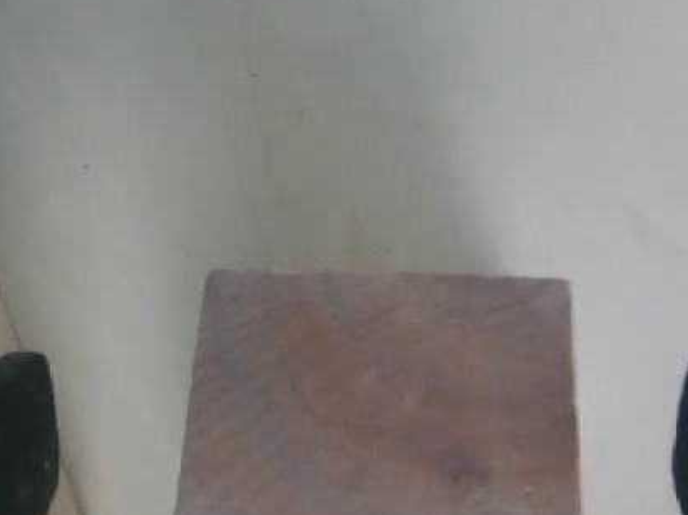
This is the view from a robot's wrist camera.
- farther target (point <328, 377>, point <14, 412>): point <328, 377>
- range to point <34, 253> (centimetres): 21.5
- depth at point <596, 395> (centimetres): 18.6
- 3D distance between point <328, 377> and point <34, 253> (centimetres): 11.3
